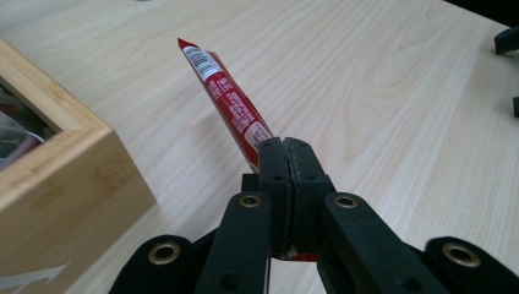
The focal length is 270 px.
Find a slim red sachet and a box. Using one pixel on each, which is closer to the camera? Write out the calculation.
Slim red sachet: at (229, 104), depth ≈ 14.8 cm
Box: at (74, 165), depth ≈ 9.5 cm
Compare the depths: 9.5 < 14.8
Answer: box
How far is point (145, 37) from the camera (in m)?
0.246
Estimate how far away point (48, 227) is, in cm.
10.0
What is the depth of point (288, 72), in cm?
23.8
